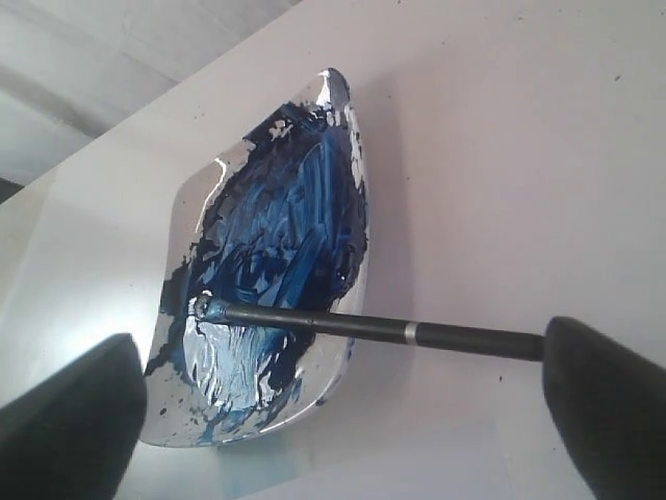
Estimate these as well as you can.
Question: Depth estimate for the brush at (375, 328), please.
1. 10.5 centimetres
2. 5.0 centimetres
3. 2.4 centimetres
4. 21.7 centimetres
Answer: 4

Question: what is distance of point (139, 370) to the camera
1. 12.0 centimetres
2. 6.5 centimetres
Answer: 1

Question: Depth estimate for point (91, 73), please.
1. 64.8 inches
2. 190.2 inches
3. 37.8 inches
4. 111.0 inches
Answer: 3

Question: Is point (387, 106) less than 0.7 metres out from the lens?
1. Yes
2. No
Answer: 1

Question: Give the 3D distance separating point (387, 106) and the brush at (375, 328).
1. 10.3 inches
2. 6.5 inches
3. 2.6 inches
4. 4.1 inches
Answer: 2

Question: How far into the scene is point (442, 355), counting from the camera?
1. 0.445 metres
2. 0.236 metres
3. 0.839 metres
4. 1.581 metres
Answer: 2

